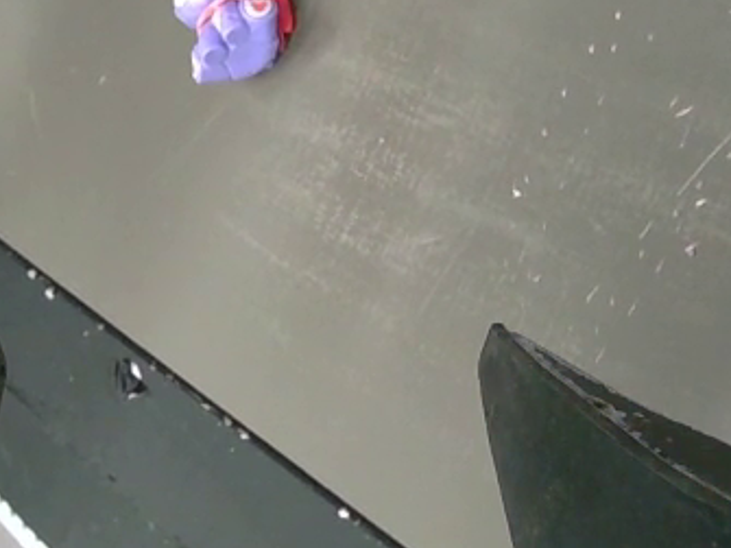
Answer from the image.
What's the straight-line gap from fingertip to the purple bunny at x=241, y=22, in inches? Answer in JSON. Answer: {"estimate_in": 7.6}
